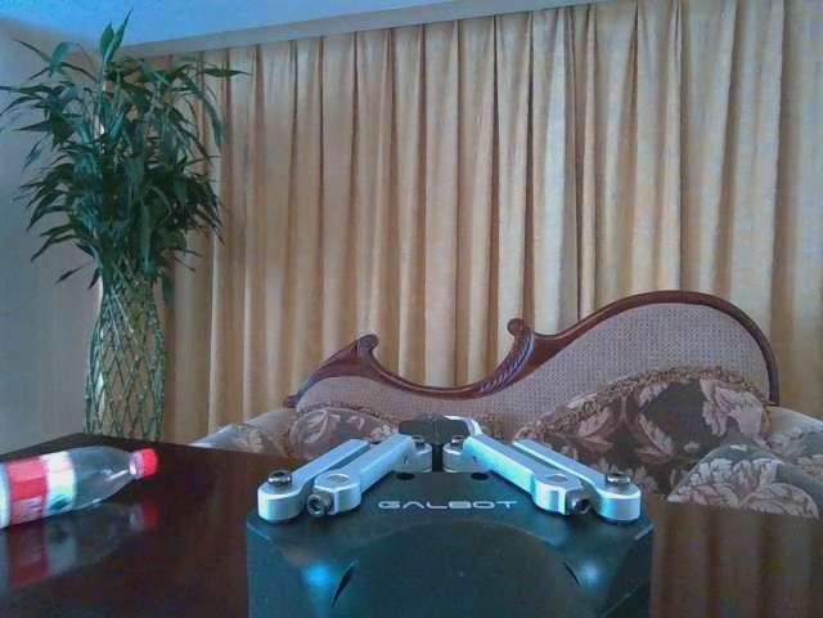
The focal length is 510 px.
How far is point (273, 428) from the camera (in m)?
1.75
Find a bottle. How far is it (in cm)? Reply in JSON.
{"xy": [53, 483], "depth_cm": 50.8}
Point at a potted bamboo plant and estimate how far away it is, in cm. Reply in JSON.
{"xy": [118, 187], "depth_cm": 194.4}
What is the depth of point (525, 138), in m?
2.27
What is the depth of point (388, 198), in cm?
246.4
